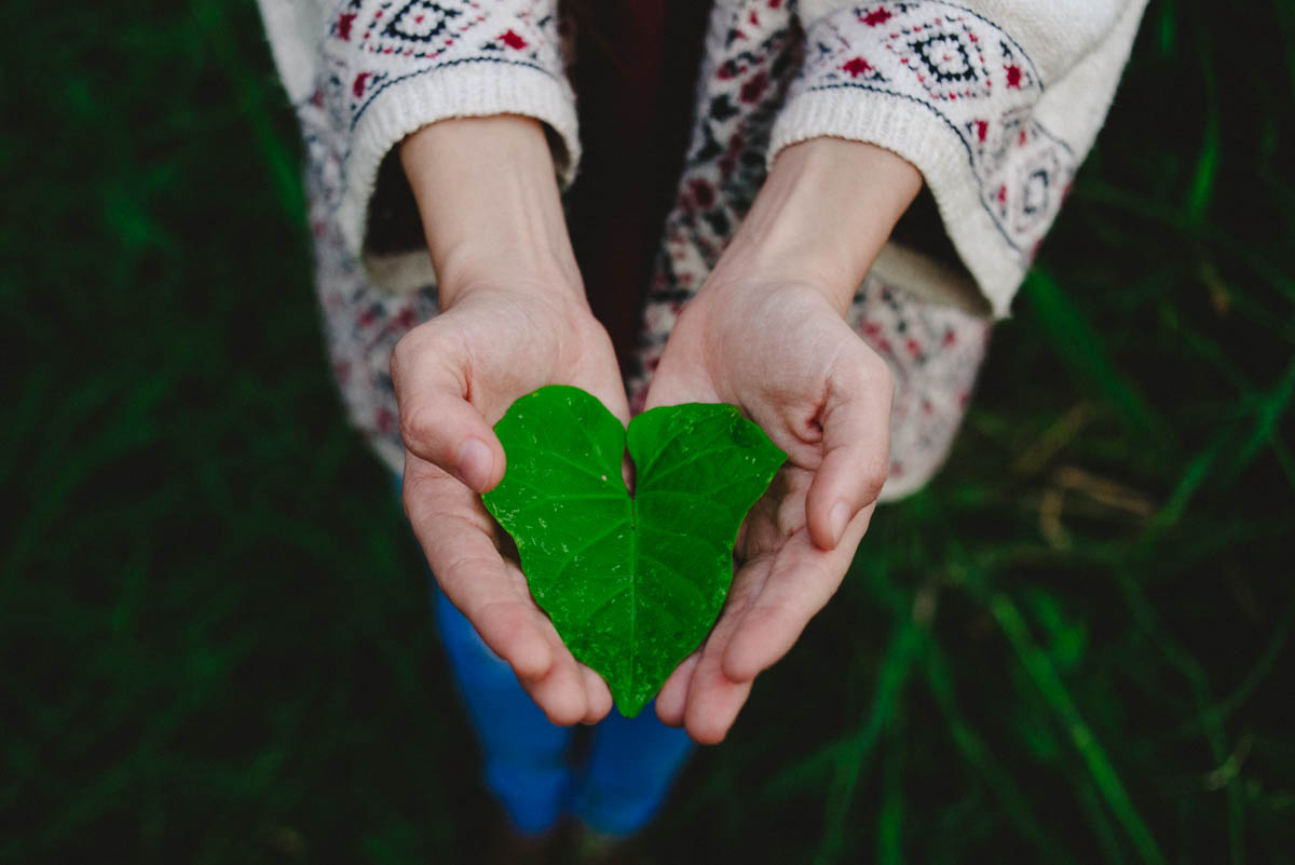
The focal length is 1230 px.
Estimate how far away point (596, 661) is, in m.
0.380
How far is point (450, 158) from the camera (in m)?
0.406
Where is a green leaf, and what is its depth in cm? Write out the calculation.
Position in the image: (624, 539)
Edges: (594, 396), (637, 713)
Size in the image = sqrt((637 - 594)**2 + (713 - 396)**2) = 320 px
True size ~ 10.3 cm
Depth = focal length * true size / size in the image = 1230 * 10.3 / 320 = 39.6 cm
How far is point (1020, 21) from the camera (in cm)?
38.5
